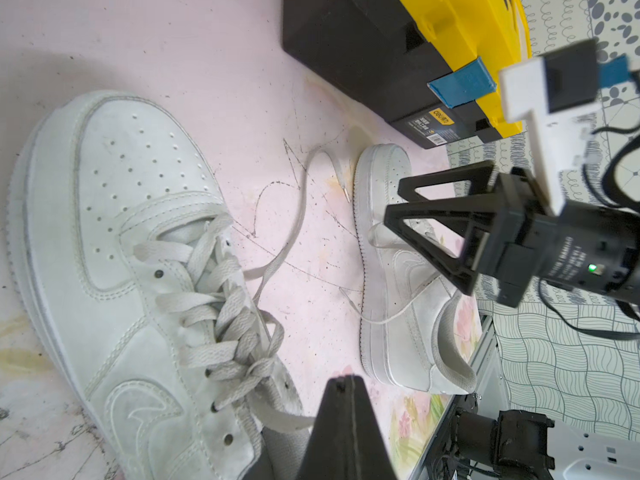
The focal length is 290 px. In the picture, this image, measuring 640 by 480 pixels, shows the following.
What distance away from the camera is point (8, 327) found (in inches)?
6.43

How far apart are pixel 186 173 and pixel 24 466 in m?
0.161

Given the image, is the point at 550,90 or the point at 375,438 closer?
the point at 375,438

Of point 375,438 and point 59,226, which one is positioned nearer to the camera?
point 375,438

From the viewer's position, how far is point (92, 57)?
0.638ft

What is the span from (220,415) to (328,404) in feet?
0.254

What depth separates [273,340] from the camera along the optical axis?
0.548 ft

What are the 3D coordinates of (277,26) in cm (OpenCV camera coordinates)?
(-4.3, -21.0, 30.1)

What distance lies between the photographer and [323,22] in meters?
0.259

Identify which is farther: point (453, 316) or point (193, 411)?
point (453, 316)

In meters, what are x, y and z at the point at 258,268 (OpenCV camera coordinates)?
(-0.054, 0.024, 0.265)

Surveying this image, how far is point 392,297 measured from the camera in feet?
1.052

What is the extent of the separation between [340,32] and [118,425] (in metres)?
0.310

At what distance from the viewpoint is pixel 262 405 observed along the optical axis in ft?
0.458

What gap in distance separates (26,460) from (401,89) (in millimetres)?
418

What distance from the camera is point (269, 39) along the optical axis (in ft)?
0.964

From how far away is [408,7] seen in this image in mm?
221

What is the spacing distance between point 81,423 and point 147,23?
24.9cm

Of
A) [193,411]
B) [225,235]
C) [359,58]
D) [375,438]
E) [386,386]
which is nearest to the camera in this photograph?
[375,438]

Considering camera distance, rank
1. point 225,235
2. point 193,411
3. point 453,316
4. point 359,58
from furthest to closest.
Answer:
point 453,316 → point 359,58 → point 225,235 → point 193,411

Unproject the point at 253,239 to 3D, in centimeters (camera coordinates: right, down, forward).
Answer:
(-5.7, -0.1, 26.4)

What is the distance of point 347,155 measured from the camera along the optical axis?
36.5 cm

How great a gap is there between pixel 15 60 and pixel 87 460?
214mm
